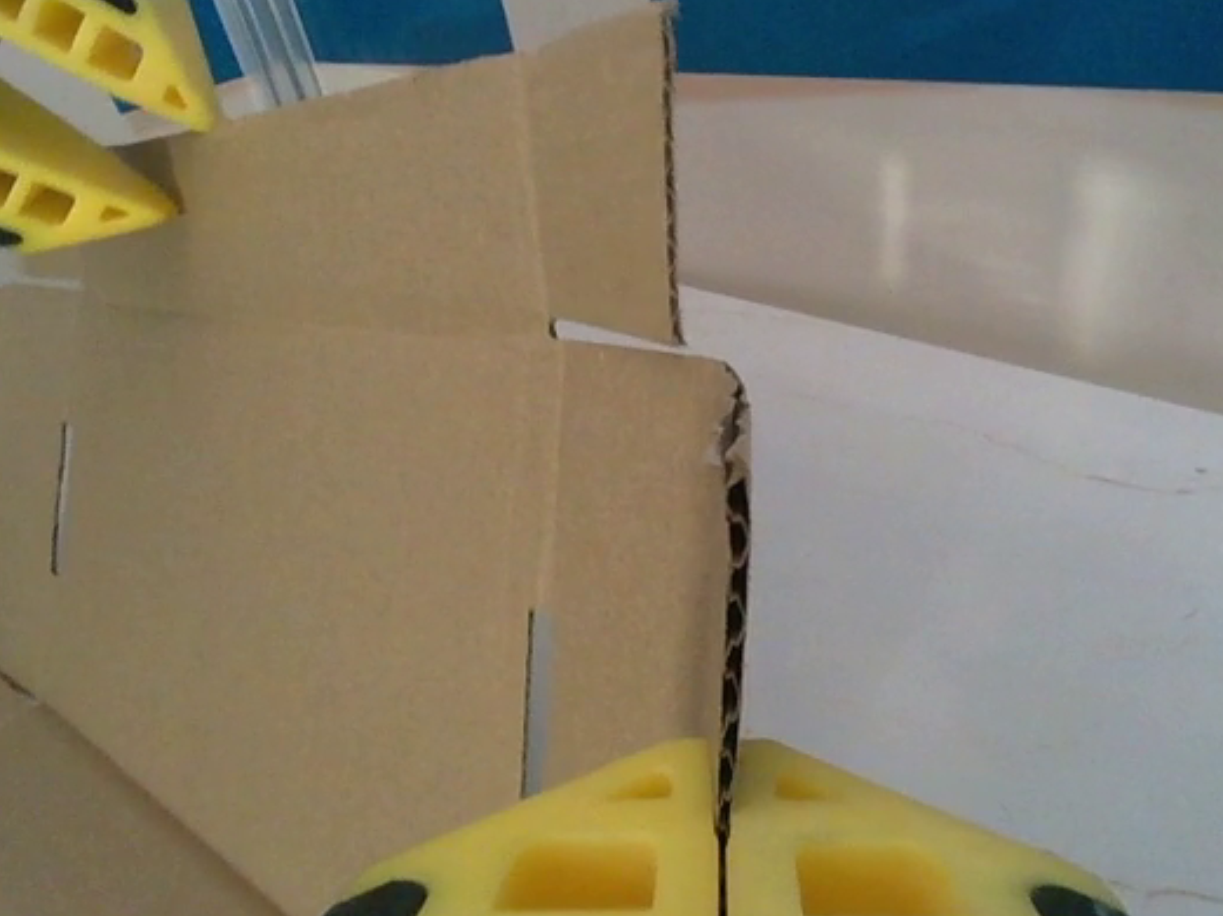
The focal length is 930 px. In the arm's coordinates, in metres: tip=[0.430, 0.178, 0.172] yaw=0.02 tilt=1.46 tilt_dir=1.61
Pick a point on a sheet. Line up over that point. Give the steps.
Sheet: at (318, 477)
Where the gripper would land: below the picture
Gap right in the picture ≈ -0.100 m
Gap up in the picture ≈ 0.116 m
Picture right, in the arm's axes = (cos(yaw), sin(yaw)) = (cos(0.02), sin(0.02)) = (1.000, 0.020)
Picture up, in the arm's axes = (-sin(yaw), cos(yaw)) = (-0.020, 1.000)
Move = gap right × picture right + gap up × picture up = -0.100 × (1.000, 0.020) + 0.116 × (-0.020, 1.000) = (-0.102, 0.114) m
New position = tip + move = (0.430, 0.178) + (-0.102, 0.114) = (0.328, 0.292) m
Distance to move = √((-0.102)² + 0.114²) = 0.153 m
Lined up to begin with (within 0.02 m)? 0.153 ≥ 0.02, so no
